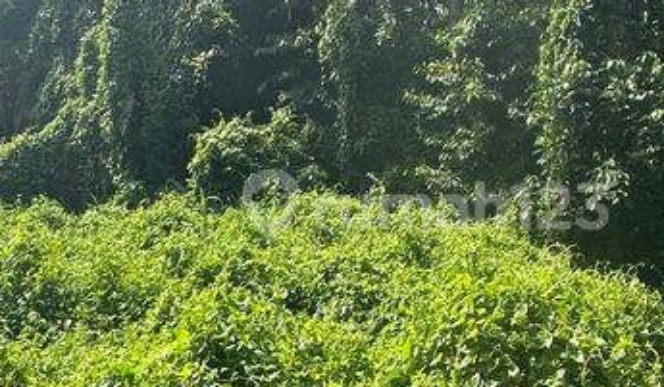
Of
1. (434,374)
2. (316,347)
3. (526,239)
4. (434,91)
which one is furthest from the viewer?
(434,91)

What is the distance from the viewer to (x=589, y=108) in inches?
351

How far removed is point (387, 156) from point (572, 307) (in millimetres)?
7355

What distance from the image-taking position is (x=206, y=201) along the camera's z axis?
34.6 feet

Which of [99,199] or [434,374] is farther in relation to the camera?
[99,199]

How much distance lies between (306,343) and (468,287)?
34.4 inches

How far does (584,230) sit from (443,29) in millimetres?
4216

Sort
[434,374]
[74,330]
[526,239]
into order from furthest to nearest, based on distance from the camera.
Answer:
[526,239] → [74,330] → [434,374]

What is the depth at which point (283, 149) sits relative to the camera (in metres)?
11.5

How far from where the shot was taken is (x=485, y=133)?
10298mm

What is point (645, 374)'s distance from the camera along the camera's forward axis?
12.8 ft

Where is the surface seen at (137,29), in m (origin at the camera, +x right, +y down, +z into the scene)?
(-2.83, -2.41, 13.46)

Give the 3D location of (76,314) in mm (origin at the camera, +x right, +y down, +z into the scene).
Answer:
(-1750, 839, 6324)

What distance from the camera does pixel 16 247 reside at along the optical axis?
717 centimetres

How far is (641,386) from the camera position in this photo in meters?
3.79

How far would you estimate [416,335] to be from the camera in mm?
3938

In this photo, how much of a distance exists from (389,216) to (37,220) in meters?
4.25

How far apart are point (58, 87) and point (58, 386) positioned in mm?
12405

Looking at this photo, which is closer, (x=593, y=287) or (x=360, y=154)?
(x=593, y=287)

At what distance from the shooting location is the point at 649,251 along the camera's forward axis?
29.3 feet

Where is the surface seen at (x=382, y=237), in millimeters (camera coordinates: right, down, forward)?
(390, 340, 6786)

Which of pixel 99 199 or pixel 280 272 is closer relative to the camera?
pixel 280 272

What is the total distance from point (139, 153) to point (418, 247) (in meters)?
7.30
